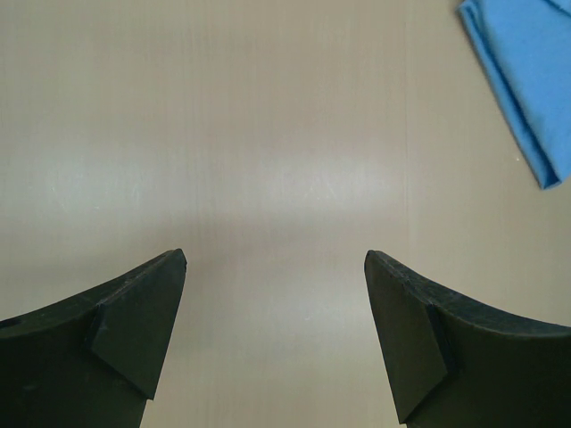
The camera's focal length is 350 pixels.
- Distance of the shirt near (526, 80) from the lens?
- 34.0 cm
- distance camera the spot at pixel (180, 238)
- 24.6 cm
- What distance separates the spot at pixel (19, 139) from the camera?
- 21.4 cm
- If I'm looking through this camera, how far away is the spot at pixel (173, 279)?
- 13.7 cm
